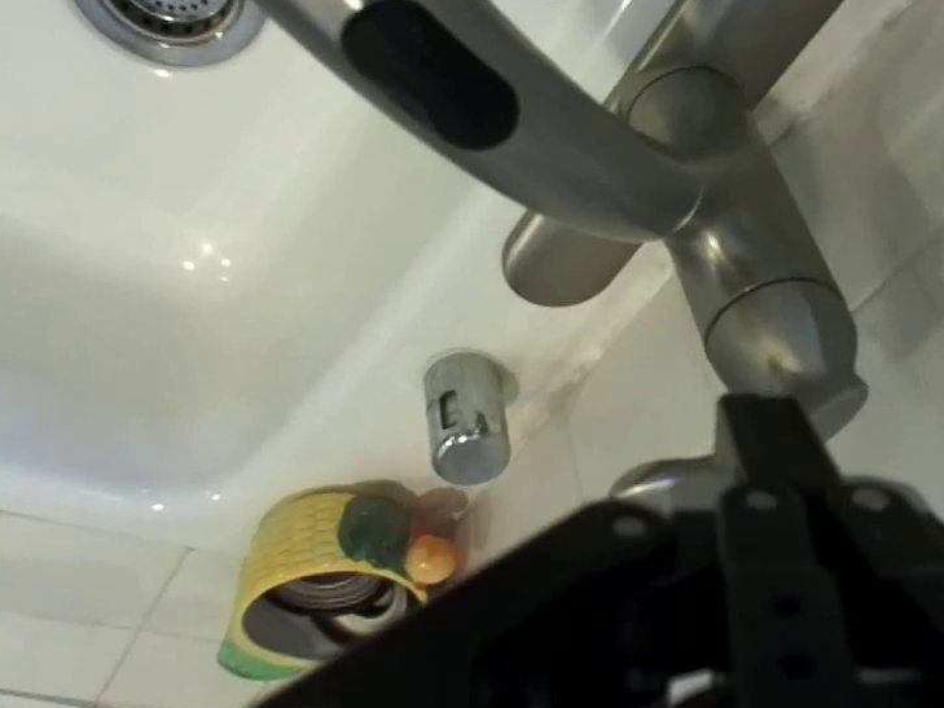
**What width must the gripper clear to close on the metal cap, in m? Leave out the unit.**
0.043

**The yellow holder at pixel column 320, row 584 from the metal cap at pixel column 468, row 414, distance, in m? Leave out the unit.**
0.184

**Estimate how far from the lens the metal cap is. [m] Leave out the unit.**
0.505

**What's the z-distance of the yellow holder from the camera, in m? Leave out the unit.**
0.602

